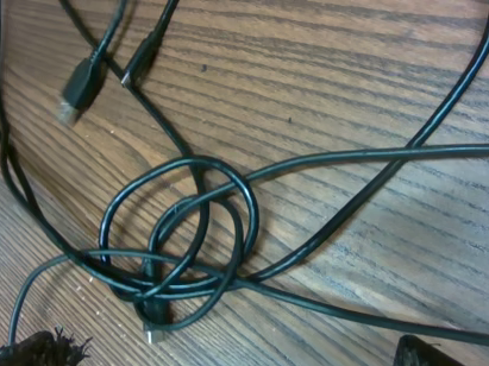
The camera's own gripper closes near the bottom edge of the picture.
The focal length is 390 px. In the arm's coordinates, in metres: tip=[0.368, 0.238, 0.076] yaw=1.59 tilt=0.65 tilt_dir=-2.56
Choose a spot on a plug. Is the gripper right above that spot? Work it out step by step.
Plug: at (82, 89)
Spot straight below the gripper: (304, 310)
Error right in the picture ≈ -0.130 m
Error up in the picture ≈ 0.123 m
Picture right, in the arm's axes = (cos(yaw), sin(yaw)) = (cos(1.59), sin(1.59)) = (-0.019, 1.000)
Picture up, in the arm's axes = (-sin(yaw), cos(yaw)) = (-1.000, -0.019)
Move = error right × picture right + error up × picture up = -0.130 × (-0.019, 1.000) + 0.123 × (-1.000, -0.019) = (-0.121, -0.132) m
Goal = tip + move = (0.368, 0.238) + (-0.121, -0.132) = (0.247, 0.106) m
Distance to move = √((-0.121)² + (-0.132)²) = 0.179 m
Lined up (within 0.02 m)? 0.179 ≥ 0.02, so no
